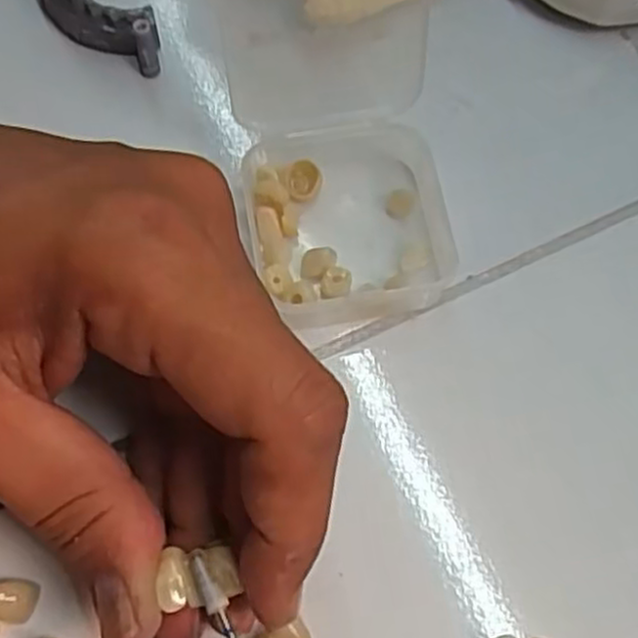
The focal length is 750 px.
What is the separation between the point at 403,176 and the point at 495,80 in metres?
0.068

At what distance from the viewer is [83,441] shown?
0.556 feet

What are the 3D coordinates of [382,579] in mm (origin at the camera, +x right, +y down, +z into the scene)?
(16, 65, 194)

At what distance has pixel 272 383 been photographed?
0.142 meters

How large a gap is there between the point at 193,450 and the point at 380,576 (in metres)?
0.058

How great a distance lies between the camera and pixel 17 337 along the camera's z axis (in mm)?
159

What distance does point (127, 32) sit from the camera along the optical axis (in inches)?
9.49

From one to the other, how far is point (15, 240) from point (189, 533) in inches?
3.08

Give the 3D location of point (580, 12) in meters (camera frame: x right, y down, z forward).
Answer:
(0.089, -0.104, 0.248)

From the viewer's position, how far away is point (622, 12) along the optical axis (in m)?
0.246

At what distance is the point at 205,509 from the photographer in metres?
0.179

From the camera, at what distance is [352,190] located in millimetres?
232

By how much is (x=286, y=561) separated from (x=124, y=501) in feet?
0.131

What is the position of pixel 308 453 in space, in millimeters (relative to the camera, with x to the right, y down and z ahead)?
(-2, 25, 144)

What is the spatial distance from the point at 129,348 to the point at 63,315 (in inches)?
0.57

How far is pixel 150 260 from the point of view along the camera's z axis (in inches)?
5.65

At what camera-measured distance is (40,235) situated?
0.144 metres
